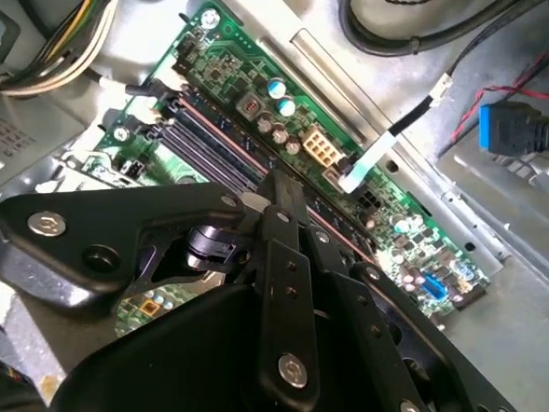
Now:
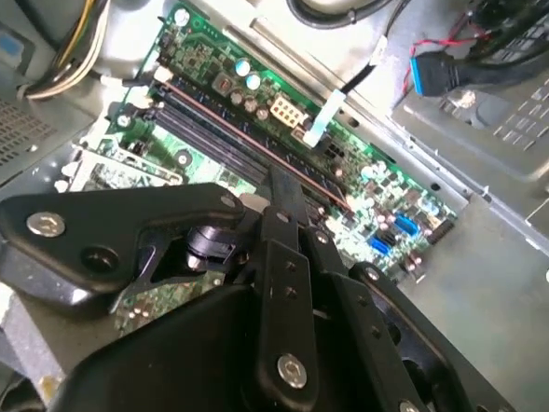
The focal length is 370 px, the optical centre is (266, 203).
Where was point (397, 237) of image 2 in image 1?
[420, 297]
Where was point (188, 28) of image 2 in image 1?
[216, 33]
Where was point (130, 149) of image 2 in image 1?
[125, 170]
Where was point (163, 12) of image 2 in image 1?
[187, 9]
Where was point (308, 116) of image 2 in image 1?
[345, 155]
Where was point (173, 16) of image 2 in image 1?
[200, 16]
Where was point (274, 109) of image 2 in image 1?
[307, 144]
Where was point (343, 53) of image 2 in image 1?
[393, 87]
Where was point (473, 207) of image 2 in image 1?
[510, 273]
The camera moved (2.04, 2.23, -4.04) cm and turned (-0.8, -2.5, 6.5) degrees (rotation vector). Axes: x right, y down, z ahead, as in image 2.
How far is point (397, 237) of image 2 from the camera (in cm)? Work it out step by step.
In image 1: (420, 297)
Lens distortion: small
With the camera's turn undone = (420, 297) rotated by (0.8, 2.5, -6.5) degrees = (448, 274)
Shift in x = 448 - 397 = 51 px
Pixels from centre = 448 - 266 = 182 px
Depth = (focal length × move right - pixels from centre × move ahead) / shift = (370 × 2.04 - 182 × (-4.04)) / 51 = (754.8 - (-735.28)) / 51 = 1490.08 / 51 = 29.2 cm
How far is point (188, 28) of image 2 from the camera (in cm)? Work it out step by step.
In image 1: (216, 33)
Lens distortion: small
With the camera's turn undone = (216, 33) rotated by (0.8, 2.5, -6.5) degrees = (213, 34)
Shift in x = 213 - 188 = 25 px
Pixels from centre = 213 - 266 = -53 px
Depth = (focal length × move right - pixels from centre × move ahead) / shift = (370 × 2.04 - (-53) × (-4.04)) / 25 = (754.8 - 214.12) / 25 = 540.68 / 25 = 21.6 cm
